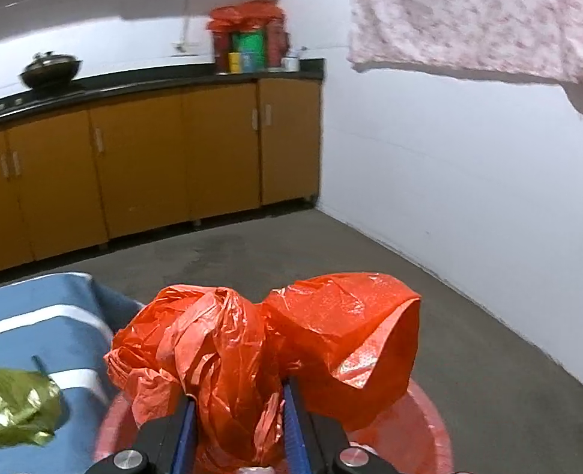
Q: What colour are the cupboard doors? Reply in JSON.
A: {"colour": "brown"}
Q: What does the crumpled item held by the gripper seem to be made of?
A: Thin plastic
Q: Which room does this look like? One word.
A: Kitchen
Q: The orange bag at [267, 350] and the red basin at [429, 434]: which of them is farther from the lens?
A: the red basin
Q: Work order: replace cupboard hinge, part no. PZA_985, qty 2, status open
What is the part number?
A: The part number is PZA_985.
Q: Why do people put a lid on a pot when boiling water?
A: A lid traps heat, so the water boils sooner.
